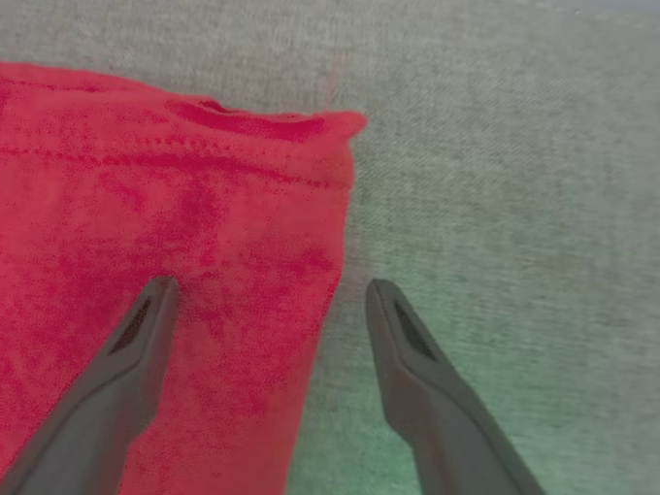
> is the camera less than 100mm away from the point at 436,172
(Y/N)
N
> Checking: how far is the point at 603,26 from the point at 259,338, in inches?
5.8in
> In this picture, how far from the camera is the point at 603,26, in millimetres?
164mm
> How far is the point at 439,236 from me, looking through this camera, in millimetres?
138mm
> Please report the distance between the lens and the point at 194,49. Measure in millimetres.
138mm
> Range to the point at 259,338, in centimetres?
11.8cm
